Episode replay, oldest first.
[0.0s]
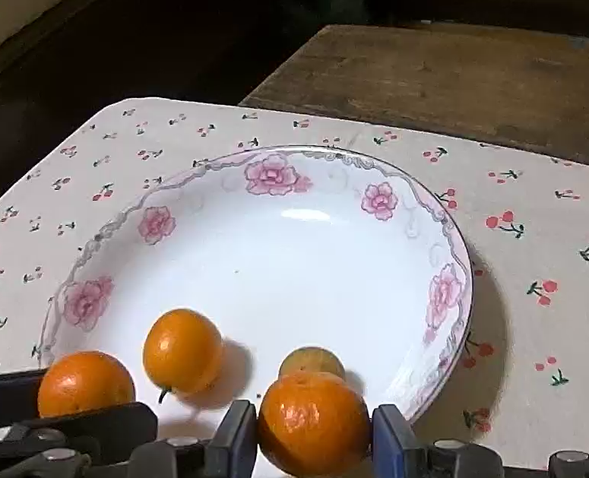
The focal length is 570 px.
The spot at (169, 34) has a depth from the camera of 23.8 in.
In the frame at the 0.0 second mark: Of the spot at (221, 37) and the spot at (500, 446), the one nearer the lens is the spot at (500, 446).
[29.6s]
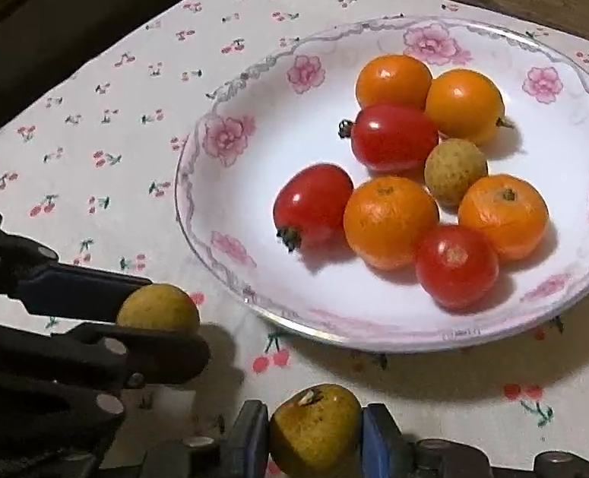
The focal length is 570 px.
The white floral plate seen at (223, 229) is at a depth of 8.6 in.
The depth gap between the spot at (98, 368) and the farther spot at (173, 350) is 1.5 in.
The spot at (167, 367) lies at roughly 6.8 in from the camera.
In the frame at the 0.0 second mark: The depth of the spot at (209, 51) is 26.4 in.
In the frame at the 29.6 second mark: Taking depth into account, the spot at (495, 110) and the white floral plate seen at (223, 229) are 4.9 in apart.
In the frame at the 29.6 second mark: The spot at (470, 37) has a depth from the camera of 10.2 in.
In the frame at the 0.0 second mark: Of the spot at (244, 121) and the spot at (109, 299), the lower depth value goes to the spot at (109, 299).
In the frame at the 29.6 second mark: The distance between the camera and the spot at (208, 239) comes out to 8.1 in.
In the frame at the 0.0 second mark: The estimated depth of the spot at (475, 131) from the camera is 13.4 in.
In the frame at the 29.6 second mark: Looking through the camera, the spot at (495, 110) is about 8.8 in away.
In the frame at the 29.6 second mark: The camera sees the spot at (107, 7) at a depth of 16.5 in.
